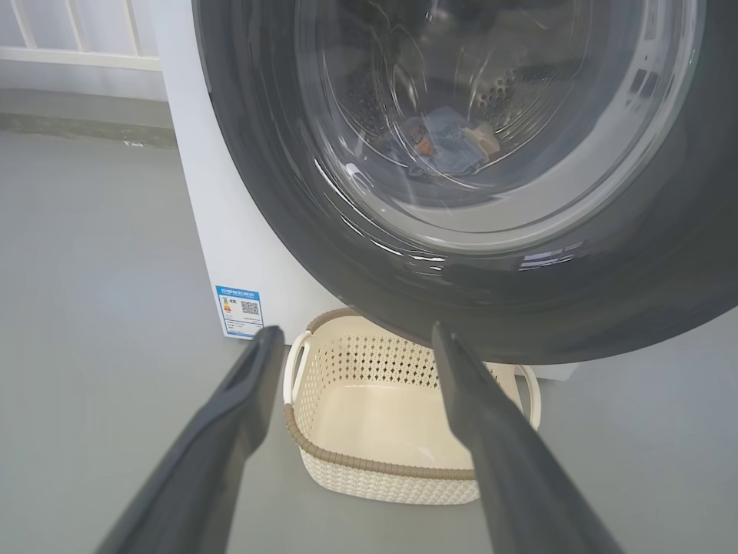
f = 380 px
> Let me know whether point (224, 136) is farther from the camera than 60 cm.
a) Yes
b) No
b
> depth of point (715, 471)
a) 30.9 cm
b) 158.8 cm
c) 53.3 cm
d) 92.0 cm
c
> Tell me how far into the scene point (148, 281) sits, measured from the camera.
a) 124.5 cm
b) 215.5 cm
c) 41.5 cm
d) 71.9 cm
d
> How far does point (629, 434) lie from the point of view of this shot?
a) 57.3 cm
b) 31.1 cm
a
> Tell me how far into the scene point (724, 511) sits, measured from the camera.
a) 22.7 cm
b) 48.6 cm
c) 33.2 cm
b
